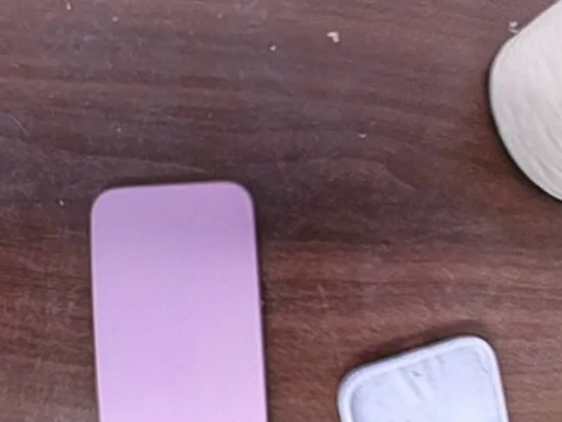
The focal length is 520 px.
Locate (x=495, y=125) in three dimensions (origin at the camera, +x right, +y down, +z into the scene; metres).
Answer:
(0.113, -0.045, 0.254)

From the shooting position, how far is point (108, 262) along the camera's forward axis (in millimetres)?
207

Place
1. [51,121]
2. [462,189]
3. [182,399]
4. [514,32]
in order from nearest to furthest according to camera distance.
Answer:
[182,399]
[51,121]
[462,189]
[514,32]

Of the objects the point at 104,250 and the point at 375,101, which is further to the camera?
the point at 375,101

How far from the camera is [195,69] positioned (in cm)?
23.7

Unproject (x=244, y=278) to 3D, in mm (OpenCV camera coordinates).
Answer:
(-15, 28, 213)

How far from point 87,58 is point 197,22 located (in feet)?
0.186

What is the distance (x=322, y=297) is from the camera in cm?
22.3

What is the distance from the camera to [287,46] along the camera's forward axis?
24.6 cm

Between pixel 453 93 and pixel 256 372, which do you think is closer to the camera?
pixel 256 372

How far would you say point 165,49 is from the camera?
0.779ft

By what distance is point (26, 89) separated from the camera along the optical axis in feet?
0.736

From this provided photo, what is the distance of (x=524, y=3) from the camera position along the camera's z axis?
0.277 m

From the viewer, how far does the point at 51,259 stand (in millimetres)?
210

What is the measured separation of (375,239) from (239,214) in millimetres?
63

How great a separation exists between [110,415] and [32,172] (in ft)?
0.373

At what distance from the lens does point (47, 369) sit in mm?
199

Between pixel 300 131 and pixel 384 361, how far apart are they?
0.359 feet

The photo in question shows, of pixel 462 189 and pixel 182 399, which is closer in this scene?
pixel 182 399

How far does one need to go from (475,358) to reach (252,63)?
0.571ft

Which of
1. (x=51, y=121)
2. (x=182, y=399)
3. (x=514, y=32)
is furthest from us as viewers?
(x=514, y=32)

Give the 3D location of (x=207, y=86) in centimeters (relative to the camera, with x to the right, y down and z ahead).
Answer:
(-3.4, -5.9, 23.6)

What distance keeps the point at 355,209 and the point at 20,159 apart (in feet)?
0.511
